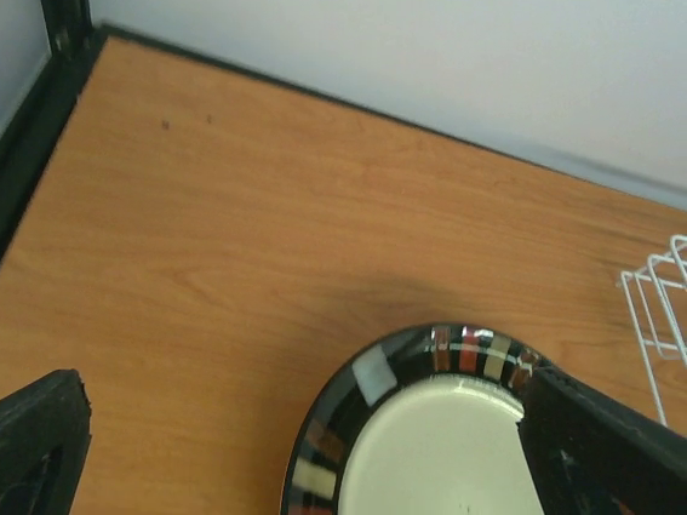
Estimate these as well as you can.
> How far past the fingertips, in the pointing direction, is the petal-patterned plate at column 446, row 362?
approximately 6.3 in
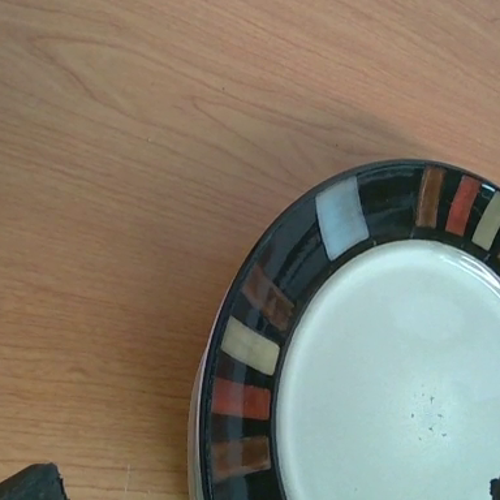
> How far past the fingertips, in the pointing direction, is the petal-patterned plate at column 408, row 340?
approximately 5.0 in
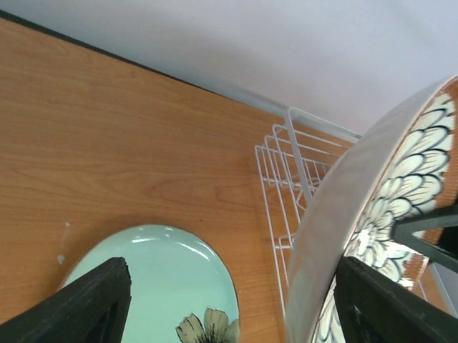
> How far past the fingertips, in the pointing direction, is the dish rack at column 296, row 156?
approximately 11.5 in
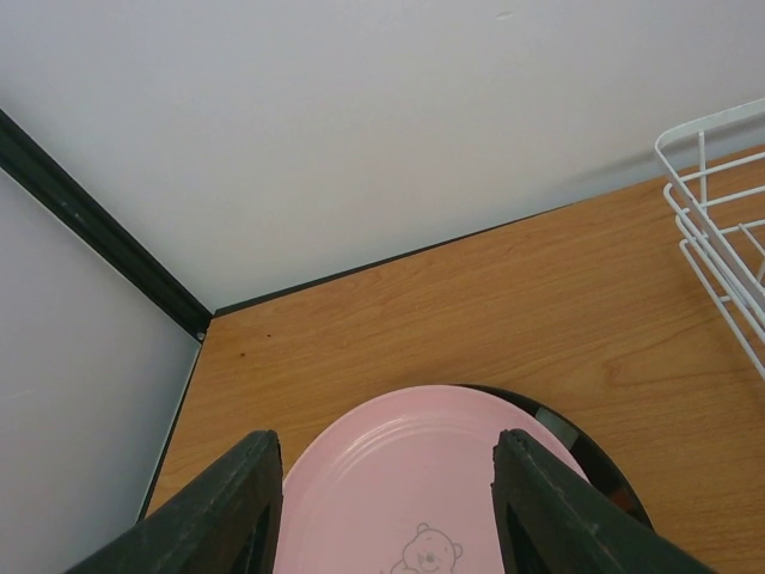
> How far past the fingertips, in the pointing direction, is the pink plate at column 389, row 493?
approximately 5.6 in
